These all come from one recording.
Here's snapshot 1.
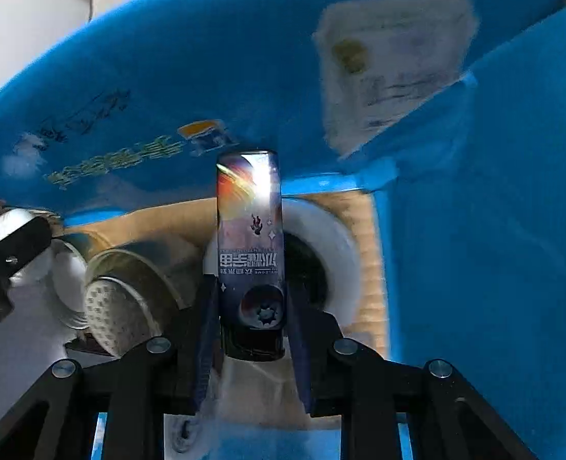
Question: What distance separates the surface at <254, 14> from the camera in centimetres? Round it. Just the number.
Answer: 6

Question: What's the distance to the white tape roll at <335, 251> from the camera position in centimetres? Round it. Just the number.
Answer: 14

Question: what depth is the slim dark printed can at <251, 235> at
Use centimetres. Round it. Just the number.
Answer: 11

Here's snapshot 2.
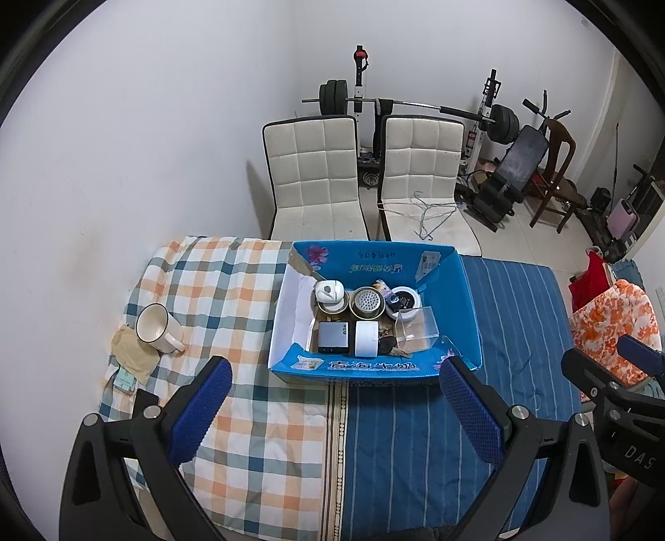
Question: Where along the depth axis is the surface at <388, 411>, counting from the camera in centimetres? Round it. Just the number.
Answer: 42

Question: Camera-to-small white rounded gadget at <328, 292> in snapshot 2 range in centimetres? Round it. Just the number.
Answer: 50

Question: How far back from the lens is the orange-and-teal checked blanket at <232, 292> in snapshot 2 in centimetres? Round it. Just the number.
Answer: 56

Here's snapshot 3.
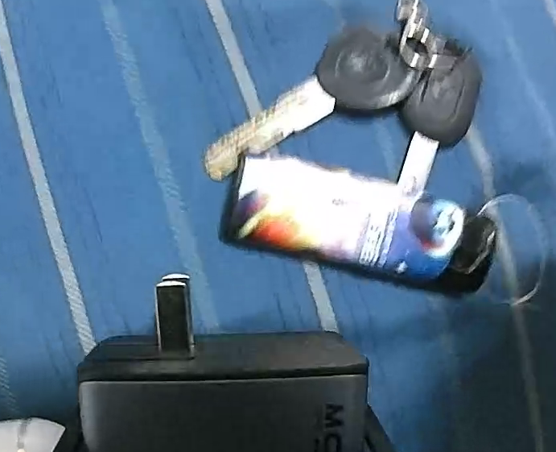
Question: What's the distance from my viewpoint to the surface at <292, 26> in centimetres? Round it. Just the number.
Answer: 17

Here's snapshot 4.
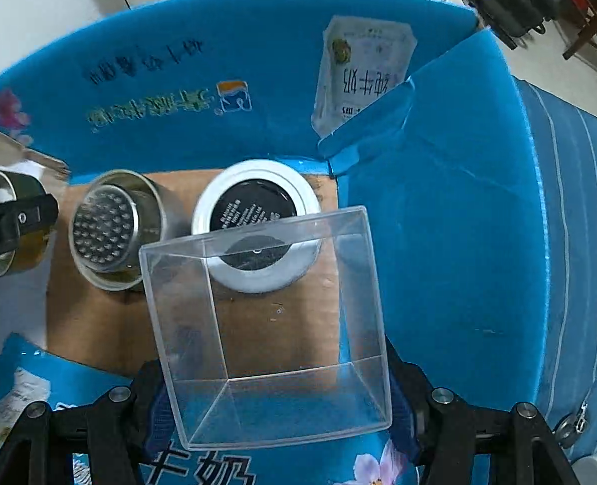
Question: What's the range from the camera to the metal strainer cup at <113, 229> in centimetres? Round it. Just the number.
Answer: 15

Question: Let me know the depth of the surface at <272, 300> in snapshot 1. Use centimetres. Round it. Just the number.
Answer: 11

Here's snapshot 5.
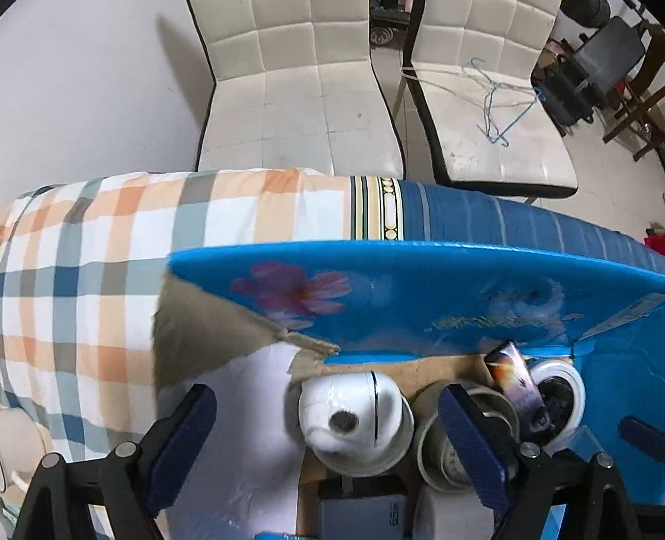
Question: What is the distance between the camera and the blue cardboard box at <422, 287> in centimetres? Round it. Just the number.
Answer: 12

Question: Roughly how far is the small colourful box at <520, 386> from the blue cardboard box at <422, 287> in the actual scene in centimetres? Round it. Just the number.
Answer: 11

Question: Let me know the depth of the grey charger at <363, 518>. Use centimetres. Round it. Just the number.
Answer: 14

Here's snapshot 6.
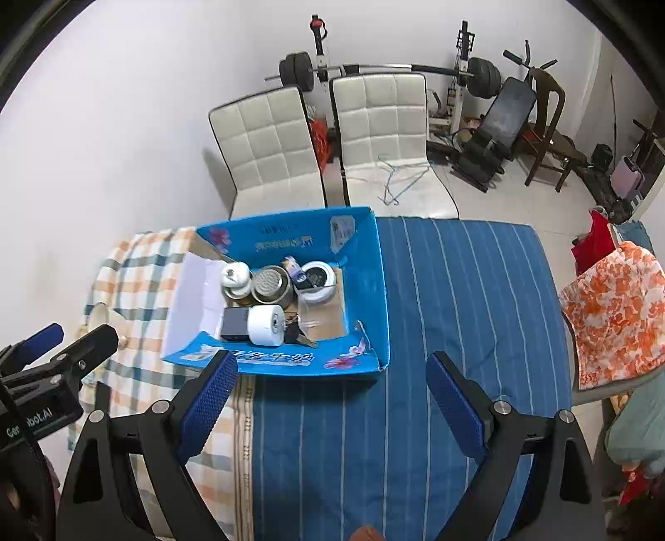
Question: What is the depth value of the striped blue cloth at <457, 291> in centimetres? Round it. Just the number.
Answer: 45

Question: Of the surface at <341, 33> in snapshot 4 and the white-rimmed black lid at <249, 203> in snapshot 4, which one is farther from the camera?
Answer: white-rimmed black lid at <249, 203> in snapshot 4

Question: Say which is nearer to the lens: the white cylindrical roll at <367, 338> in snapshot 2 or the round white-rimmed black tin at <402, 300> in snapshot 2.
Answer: white cylindrical roll

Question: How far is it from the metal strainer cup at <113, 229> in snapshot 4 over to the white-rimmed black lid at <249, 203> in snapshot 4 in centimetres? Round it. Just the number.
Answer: 8

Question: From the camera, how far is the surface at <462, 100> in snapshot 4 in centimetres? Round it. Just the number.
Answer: 11

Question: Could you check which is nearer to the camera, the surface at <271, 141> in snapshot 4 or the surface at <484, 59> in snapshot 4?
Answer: surface at <484, 59> in snapshot 4

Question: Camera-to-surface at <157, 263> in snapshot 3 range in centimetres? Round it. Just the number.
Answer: 15

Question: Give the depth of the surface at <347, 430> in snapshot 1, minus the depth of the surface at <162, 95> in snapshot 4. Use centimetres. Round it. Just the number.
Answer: -10

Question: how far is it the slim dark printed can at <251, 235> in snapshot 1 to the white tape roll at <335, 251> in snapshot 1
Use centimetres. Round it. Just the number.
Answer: 4

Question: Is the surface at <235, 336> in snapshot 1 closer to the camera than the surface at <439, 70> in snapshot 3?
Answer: yes

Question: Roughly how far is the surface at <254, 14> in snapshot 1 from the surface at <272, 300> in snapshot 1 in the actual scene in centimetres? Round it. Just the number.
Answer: 9

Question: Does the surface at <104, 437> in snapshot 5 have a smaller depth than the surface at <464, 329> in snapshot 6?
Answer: yes

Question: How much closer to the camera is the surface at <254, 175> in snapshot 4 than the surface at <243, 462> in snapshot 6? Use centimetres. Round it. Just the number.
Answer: 17

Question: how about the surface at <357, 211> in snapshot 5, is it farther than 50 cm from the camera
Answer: no

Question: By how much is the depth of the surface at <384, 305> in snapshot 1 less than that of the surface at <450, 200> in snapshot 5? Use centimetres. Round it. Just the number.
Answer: 6

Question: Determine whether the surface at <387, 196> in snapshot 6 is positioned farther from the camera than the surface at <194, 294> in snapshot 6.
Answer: yes

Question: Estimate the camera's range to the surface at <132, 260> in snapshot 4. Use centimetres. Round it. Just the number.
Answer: 15

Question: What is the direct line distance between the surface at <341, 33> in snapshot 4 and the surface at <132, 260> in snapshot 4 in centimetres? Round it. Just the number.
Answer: 16

